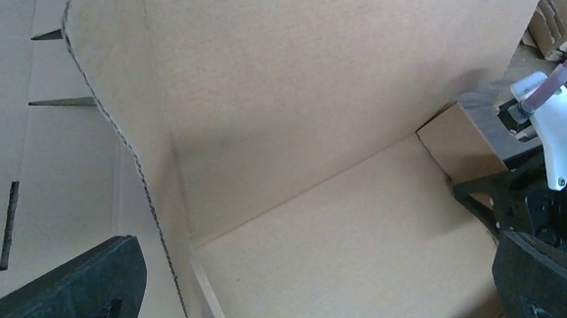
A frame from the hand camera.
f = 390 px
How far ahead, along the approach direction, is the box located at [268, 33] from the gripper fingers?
The box located at [268, 33]: 3.6 in.

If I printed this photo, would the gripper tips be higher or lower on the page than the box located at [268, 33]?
In the photo, the gripper tips appear lower than the box located at [268, 33].

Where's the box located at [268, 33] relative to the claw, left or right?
Confirmed: left.

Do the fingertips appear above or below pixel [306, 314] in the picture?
The fingertips appear above pixel [306, 314] in the picture.

